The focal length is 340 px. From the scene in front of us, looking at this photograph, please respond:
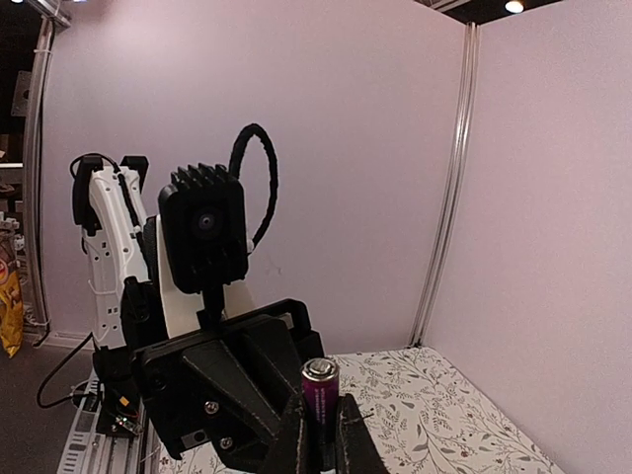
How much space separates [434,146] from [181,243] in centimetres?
81.8

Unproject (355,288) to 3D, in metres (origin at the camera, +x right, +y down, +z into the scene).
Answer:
(0.097, 0.140, 0.861)

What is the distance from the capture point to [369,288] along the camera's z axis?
875 mm

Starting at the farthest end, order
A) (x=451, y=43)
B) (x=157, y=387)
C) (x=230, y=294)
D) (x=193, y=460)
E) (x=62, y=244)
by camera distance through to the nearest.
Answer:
1. (x=451, y=43)
2. (x=62, y=244)
3. (x=193, y=460)
4. (x=230, y=294)
5. (x=157, y=387)

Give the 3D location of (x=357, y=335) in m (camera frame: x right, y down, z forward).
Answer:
(0.112, 0.278, 0.901)

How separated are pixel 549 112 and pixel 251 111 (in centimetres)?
64.4

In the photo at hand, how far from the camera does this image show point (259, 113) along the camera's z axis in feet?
2.22

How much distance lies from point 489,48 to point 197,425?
0.97m

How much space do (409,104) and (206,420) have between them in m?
0.81

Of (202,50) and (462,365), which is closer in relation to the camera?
(202,50)

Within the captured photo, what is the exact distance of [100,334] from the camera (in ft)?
1.41

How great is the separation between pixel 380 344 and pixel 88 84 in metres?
0.99

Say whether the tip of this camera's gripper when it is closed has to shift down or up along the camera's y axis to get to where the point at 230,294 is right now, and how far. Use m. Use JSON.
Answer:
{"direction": "up", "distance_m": 0.020}

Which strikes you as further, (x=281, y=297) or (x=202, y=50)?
(x=281, y=297)

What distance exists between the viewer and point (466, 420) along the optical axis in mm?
596

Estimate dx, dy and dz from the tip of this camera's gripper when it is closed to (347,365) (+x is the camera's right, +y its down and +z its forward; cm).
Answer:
(7.0, 26.5, 68.0)

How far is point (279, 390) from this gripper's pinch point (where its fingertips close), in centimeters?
3.6

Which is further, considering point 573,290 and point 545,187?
point 545,187

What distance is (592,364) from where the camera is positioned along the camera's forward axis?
17.56 inches

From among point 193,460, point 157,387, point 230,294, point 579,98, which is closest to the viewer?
point 157,387

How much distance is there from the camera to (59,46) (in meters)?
0.49

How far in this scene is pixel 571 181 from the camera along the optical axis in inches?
20.96

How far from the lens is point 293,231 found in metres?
0.77

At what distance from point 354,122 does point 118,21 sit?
58.0cm

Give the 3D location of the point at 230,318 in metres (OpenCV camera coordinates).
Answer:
(-0.047, 0.045, 0.175)

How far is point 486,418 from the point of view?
1.964ft

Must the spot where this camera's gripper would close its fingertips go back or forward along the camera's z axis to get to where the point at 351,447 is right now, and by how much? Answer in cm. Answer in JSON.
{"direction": "back", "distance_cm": 2.9}
